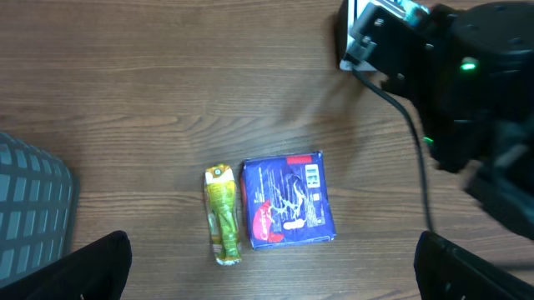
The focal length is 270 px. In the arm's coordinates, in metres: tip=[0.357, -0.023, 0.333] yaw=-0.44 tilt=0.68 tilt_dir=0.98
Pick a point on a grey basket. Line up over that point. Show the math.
Grey basket: at (39, 184)
Spot straight below the gripper: (241, 217)
Gap right in the image: about -0.238 m
Gap up in the image: about 0.039 m
Image right, in the arm's axes = (cos(yaw), sin(yaw)) = (cos(-0.44), sin(-0.44)) = (0.905, -0.426)
Image up, in the arm's axes = (-sin(yaw), cos(yaw)) = (0.426, 0.905)
Move = gap right * image right + gap up * image up = -0.238 * (0.905, -0.426) + 0.039 * (0.426, 0.905) = (-0.199, 0.137) m
Goal = tip + move = (0.357, -0.023) + (-0.199, 0.137) = (0.158, 0.114) m
Length of the move = sqrt((-0.199)^2 + 0.137^2) = 0.242 m
Lined up already (within 0.02 m)? 0.242 >= 0.02, so no
